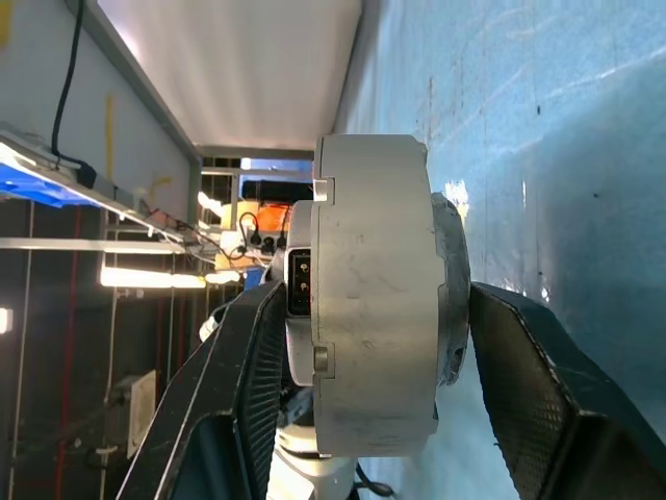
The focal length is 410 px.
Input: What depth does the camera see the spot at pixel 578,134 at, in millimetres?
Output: Approximately 119 millimetres
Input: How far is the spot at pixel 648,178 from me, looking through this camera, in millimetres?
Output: Approximately 94 millimetres
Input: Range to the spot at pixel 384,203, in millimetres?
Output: Approximately 94 millimetres
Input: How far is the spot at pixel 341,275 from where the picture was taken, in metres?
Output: Approximately 0.087 metres
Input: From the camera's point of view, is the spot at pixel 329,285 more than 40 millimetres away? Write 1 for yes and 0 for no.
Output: 1
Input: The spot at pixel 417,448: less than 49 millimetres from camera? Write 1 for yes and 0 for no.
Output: 0
